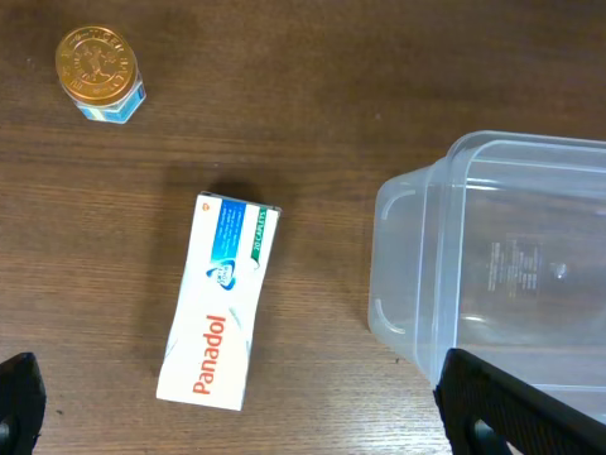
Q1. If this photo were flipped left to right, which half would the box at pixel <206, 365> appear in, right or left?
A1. right

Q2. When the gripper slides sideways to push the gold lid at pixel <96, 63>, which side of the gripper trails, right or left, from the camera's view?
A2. right

